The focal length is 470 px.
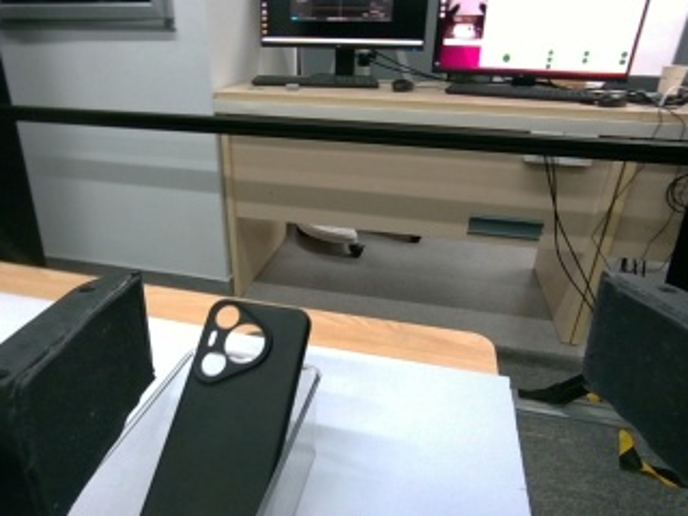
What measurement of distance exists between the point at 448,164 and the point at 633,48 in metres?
0.650

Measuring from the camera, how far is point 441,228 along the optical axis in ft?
4.905

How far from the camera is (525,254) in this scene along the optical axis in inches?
87.28

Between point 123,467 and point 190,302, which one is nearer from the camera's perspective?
point 123,467

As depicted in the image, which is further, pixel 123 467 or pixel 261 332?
pixel 261 332

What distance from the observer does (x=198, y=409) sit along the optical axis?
0.997 ft

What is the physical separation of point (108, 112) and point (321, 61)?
4.152ft

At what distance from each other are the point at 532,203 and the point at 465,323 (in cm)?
49.9

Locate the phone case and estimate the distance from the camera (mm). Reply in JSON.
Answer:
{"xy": [228, 420], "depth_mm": 299}

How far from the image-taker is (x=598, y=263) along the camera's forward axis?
56.27 inches

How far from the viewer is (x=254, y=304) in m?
0.340

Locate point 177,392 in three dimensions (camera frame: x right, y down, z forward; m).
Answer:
(-0.117, 0.094, 0.322)

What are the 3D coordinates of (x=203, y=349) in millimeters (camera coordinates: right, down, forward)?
(-100, 65, 326)

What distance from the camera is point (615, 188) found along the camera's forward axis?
133.0 cm

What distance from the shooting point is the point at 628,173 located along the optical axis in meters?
1.308

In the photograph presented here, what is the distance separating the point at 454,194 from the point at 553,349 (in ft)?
2.035

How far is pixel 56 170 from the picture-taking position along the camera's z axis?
5.412ft

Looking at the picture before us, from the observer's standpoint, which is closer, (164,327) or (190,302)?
(164,327)
